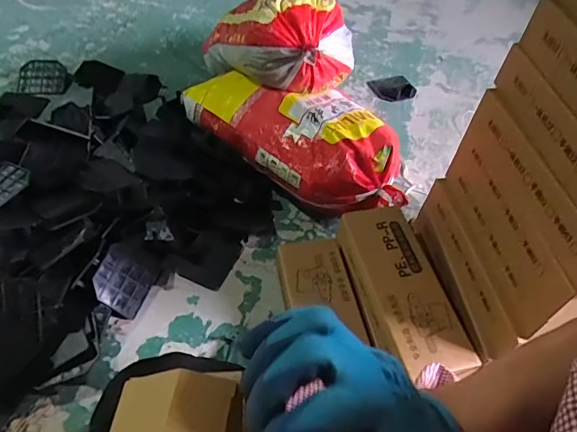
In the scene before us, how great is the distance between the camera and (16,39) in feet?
5.064

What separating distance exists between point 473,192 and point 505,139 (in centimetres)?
13.3

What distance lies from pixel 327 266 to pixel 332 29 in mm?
566

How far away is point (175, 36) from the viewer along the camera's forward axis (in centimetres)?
161.3

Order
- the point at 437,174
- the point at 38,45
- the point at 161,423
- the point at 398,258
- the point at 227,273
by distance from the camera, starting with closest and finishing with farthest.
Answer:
1. the point at 161,423
2. the point at 398,258
3. the point at 227,273
4. the point at 437,174
5. the point at 38,45

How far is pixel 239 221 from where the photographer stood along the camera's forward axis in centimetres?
104.1

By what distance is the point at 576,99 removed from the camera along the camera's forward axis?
0.558m

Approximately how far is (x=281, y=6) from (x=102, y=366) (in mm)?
853

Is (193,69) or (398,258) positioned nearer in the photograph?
(398,258)

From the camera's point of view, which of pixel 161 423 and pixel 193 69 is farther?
pixel 193 69

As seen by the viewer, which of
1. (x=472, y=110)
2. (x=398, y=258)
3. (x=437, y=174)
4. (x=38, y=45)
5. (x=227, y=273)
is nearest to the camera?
(x=398, y=258)

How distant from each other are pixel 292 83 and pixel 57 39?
3.275ft

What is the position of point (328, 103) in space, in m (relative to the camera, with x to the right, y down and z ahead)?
(0.094, -0.263, 1.037)

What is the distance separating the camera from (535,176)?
0.619 m

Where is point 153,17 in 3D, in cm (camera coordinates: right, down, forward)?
(-51.3, -75.9, 170.3)

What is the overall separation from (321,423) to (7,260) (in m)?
0.813

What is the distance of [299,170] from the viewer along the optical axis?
3.183ft

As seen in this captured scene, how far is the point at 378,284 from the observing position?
2.674 ft

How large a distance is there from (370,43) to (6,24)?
4.268 ft

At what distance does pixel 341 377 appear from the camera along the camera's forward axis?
0.745ft

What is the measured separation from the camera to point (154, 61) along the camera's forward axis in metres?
1.487

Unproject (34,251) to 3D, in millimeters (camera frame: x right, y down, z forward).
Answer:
(-484, 67, 849)

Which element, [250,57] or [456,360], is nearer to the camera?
[456,360]
